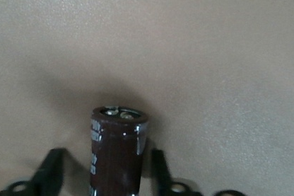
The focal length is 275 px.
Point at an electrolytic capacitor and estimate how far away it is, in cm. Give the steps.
Location: (114, 165)
Opposite edges: (89, 169), (141, 174)
Span in the image = sqrt((141 - 89)^2 + (174 - 169)^2) = 52 px
Physical span: about 2.6 cm
Depth = focal length * physical span / span in the image = 275 * 2.6 / 52 = 13.8 cm
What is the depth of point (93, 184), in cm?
13.5
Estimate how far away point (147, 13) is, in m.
0.150
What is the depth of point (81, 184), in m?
0.160
